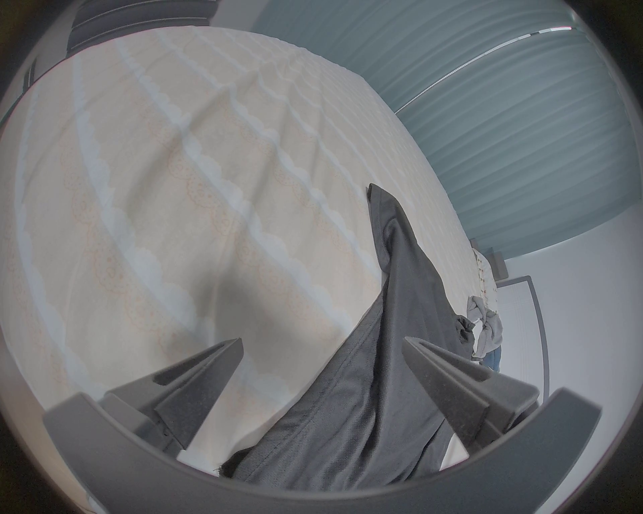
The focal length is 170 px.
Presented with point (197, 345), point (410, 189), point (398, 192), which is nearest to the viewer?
point (197, 345)

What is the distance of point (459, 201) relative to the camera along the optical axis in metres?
1.183

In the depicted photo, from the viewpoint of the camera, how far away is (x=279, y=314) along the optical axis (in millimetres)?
114

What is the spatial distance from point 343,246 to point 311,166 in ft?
0.303

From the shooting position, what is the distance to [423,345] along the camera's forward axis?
0.075 meters

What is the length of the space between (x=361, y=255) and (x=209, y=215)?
0.146 meters

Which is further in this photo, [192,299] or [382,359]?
[382,359]

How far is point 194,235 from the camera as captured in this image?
9.3 cm

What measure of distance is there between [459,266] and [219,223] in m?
0.718

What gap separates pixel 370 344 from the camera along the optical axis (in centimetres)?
15.2

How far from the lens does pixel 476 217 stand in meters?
1.182

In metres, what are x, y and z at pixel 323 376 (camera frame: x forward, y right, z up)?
(0.115, 0.002, -0.091)

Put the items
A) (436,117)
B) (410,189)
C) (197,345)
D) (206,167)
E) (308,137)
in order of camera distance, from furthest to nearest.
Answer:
(436,117)
(410,189)
(308,137)
(206,167)
(197,345)

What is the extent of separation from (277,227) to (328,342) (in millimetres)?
99

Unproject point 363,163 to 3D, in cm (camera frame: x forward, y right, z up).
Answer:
(25.6, 7.0, 15.0)

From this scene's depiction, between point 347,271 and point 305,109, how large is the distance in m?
0.235

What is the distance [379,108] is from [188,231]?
81.9 cm

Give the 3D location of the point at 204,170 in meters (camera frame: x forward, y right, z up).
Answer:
(0.104, -0.085, 0.063)

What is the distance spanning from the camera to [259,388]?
90 millimetres

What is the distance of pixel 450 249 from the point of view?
0.496 m

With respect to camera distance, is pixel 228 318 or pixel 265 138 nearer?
pixel 228 318

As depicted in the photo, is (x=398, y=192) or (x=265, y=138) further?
(x=398, y=192)

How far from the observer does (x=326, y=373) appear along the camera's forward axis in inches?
4.62
